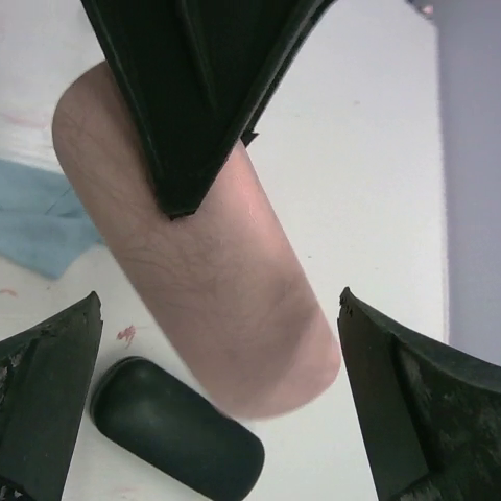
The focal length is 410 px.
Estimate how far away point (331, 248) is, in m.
0.471
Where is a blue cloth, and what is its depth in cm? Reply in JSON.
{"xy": [20, 211], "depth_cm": 28.5}
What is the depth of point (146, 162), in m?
0.130
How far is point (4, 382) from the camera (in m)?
0.086
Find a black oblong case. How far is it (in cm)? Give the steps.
Position in the image: (143, 407)
Opposite edges: (155, 465), (201, 397)
Apparent span = sqrt((201 - 155)**2 + (465 - 397)**2) = 82 px
Real span ~ 5.8 cm
Depth = focal length * real span / apparent span = 410 * 5.8 / 82 = 29.0 cm
